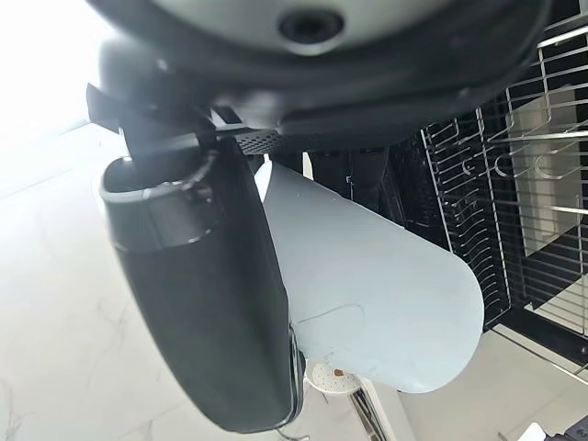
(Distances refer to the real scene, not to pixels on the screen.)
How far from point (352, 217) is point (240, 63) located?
0.258 feet

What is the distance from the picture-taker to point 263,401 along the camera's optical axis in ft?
0.262

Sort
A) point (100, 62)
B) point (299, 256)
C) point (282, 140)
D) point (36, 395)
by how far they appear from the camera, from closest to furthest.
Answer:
point (100, 62)
point (282, 140)
point (299, 256)
point (36, 395)

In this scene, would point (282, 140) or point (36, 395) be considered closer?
point (282, 140)

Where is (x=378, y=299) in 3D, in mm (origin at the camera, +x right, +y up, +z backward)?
(35, -29, -115)

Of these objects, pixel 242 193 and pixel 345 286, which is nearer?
pixel 242 193

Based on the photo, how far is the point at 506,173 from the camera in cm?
48.2

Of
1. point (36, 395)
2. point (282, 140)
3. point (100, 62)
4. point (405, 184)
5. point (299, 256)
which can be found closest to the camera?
point (100, 62)

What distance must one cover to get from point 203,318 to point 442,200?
50.2cm

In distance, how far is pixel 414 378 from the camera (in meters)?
0.120

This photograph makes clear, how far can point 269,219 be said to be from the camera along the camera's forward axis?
3.91 inches

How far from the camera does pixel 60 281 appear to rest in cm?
72.6

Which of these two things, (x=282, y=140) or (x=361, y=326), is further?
(x=361, y=326)

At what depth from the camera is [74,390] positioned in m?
0.780

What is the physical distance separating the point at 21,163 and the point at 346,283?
960 millimetres

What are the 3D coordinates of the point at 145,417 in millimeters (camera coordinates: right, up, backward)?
(-464, -579, -849)

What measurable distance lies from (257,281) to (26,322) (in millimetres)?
986

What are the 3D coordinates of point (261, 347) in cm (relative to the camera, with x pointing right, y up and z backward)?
(-0.9, -3.2, -7.4)

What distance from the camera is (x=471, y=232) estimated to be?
50.9 centimetres

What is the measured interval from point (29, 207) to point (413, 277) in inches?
36.20

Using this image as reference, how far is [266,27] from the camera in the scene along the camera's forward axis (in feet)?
0.138

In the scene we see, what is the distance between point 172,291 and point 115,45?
0.046m

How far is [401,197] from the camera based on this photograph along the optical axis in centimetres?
46.0
